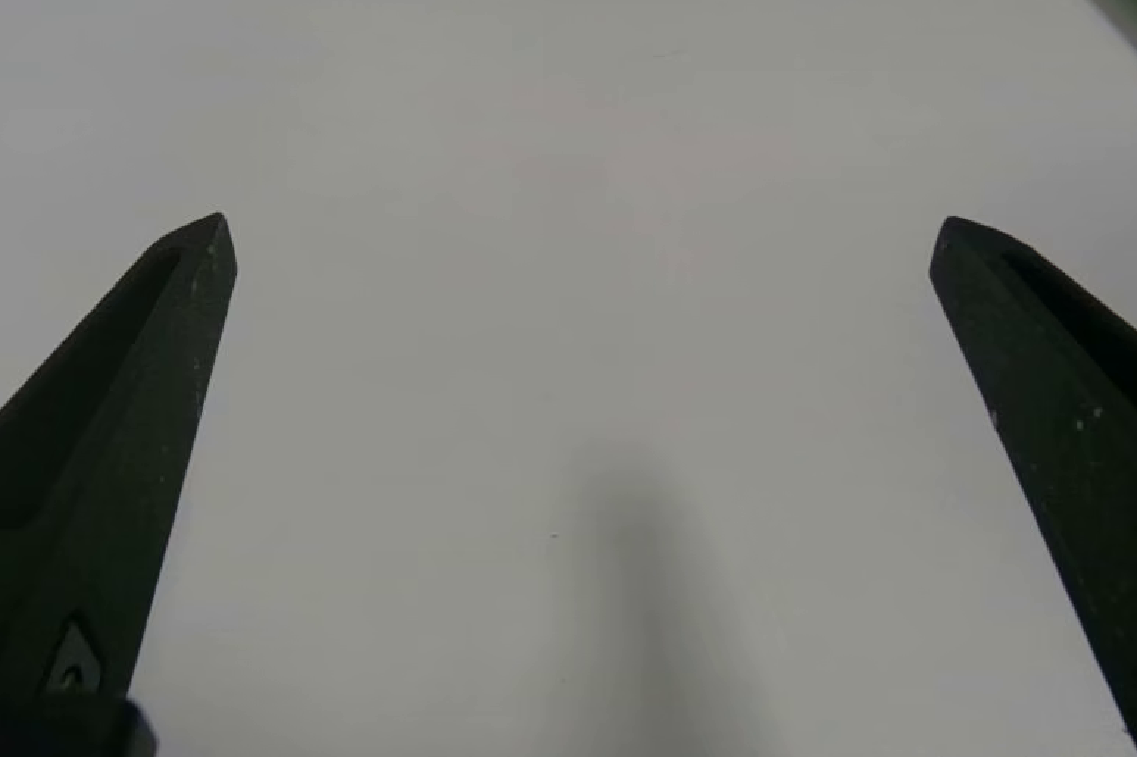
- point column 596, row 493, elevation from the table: 0.0 cm
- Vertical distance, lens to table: 17.5 cm
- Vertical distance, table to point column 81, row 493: 11.3 cm
